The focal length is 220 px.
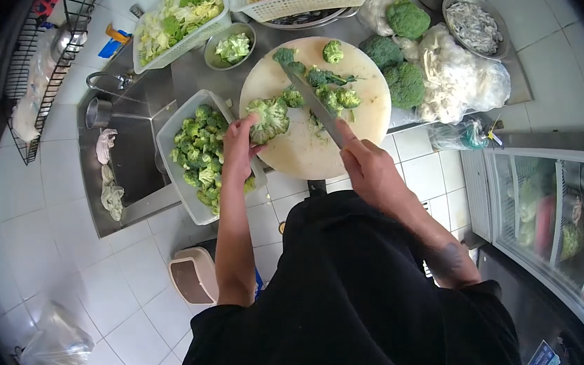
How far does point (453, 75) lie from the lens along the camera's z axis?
0.386 metres

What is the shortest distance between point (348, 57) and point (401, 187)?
0.350 meters

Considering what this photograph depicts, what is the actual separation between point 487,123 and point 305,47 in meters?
0.757

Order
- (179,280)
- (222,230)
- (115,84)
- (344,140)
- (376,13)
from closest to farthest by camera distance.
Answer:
(344,140)
(222,230)
(376,13)
(115,84)
(179,280)

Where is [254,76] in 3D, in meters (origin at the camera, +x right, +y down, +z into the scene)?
(-0.094, -0.266, 0.492)

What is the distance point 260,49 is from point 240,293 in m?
0.746

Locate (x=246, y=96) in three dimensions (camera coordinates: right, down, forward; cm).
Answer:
(-11.4, -21.6, 50.1)

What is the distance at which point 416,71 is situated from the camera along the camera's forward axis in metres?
0.418

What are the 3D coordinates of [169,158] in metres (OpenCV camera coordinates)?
(-0.396, -0.080, 0.613)

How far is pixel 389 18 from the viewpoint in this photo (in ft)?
1.347

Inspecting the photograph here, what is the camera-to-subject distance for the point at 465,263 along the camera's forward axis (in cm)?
26.1

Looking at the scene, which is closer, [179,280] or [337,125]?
[337,125]

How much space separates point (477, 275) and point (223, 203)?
0.500 m

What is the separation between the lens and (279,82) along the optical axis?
51.1 cm

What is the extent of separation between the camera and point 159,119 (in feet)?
3.550

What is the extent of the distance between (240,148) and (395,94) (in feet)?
1.296

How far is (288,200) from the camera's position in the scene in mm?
1428

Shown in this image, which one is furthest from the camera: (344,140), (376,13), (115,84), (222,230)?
(115,84)

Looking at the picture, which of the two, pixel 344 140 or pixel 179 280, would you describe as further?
pixel 179 280

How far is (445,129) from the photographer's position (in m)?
0.780

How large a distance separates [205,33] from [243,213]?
49.1cm

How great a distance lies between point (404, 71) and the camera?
0.422 m

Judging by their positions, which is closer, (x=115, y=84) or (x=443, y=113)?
(x=443, y=113)
